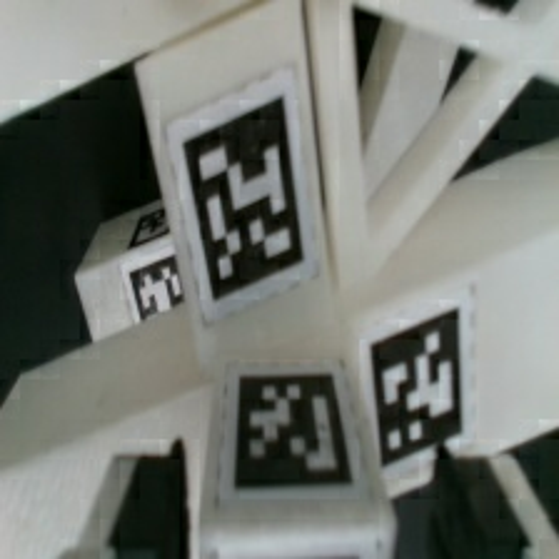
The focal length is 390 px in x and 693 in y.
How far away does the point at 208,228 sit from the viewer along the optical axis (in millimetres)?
80

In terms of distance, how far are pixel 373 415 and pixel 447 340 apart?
0.064 feet

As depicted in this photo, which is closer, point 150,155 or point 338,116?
point 338,116

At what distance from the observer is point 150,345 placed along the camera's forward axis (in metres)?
0.104

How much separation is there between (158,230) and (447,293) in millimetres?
113

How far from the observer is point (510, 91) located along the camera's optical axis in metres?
0.086

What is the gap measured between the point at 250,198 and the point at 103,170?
12.2 cm

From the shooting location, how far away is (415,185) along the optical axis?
0.296 ft

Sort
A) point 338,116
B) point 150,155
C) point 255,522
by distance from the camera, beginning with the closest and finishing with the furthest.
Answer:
point 255,522
point 338,116
point 150,155

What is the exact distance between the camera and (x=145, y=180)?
0.583ft

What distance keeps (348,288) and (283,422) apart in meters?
0.028

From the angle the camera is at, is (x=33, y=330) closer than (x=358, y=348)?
No

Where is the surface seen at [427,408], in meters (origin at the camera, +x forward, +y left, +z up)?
(0.094, -0.034, -0.018)

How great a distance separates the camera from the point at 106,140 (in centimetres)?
17.3

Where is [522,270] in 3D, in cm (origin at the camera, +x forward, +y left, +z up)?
(8.8, -5.3, 0.1)

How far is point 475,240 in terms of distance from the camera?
9.2 cm

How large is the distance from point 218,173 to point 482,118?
5.8cm

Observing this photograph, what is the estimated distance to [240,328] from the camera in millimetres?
86

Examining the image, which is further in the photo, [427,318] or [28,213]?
[28,213]

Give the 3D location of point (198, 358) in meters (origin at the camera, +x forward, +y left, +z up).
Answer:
(0.087, 0.019, -0.010)

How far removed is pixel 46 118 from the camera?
16.9 centimetres

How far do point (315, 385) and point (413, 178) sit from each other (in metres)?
0.036

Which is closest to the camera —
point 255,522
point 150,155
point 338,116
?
point 255,522
